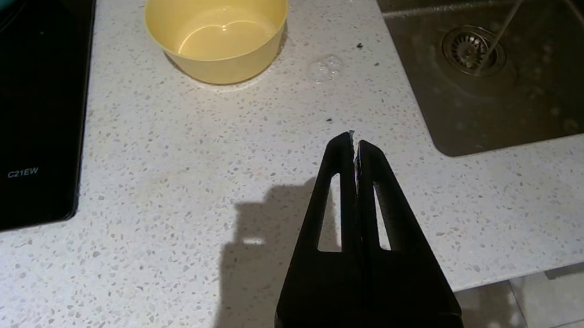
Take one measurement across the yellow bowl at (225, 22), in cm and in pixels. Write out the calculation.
Actual span: about 12.0 cm
Opposite edges: (145, 22), (284, 22)
Apparent span = 284 - 145 = 139 px
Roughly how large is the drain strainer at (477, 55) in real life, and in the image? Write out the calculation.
Actual span: about 11.4 cm
Opposite edges: (452, 30), (494, 72)
Apparent span = sqrt((494 - 452)^2 + (72 - 30)^2) = 59 px
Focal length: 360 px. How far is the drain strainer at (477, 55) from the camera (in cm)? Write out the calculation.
Depth = focal length * actual span / apparent span = 360 * 11.4 / 59 = 69.6 cm
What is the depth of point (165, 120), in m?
0.30
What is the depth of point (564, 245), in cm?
27.4
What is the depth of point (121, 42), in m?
0.34
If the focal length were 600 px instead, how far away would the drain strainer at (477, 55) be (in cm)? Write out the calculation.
Depth = focal length * actual span / apparent span = 600 * 11.4 / 59 = 115.9 cm
